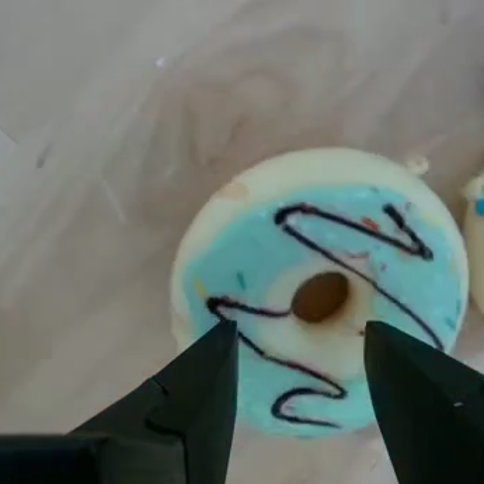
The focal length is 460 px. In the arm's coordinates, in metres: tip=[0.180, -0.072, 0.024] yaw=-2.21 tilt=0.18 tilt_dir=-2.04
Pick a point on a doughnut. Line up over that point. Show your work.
Doughnut: pixel (324, 250)
Where the gripper would land: (287, 315)
Gap right in the image: about 0.010 m
Gap up in the image: about 0.017 m
Image right, in the arm's axes = (cos(yaw), sin(yaw)) = (cos(-2.21), sin(-2.21)) = (-0.597, -0.803)
Image up, in the arm's axes = (-sin(yaw), cos(yaw)) = (0.803, -0.597)
Move = gap right * image right + gap up * image up = 0.010 * (-0.597, -0.803) + 0.017 * (0.803, -0.597) = (0.008, -0.018) m
Target = tip + move = (0.180, -0.072) + (0.008, -0.018) = (0.188, -0.090) m
Length of the move = sqrt(0.008^2 + (-0.018)^2) = 0.01970 m
Lined up to begin with (within 0.02 m)? 0.01970 < 0.02, so yes
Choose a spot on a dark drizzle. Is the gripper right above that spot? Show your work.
Dark drizzle: pixel (414, 246)
Where the gripper would land: (287, 315)
Gap right in the image: about 0.033 m
Gap up in the image: about 0.017 m
Image right, in the arm's axes = (cos(yaw), sin(yaw)) = (cos(-2.21), sin(-2.21)) = (-0.597, -0.803)
Image up, in the arm's axes = (-sin(yaw), cos(yaw)) = (0.803, -0.597)
Move = gap right * image right + gap up * image up = 0.033 * (-0.597, -0.803) + 0.017 * (0.803, -0.597) = (-0.006, -0.037) m
Target = tip + move = (0.180, -0.072) + (-0.006, -0.037) = (0.174, -0.109) m
Length of the move = sqrt((-0.006)^2 + (-0.037)^2) = 0.037 m
Lined up (within 0.02 m)? 0.037 >= 0.02, so no
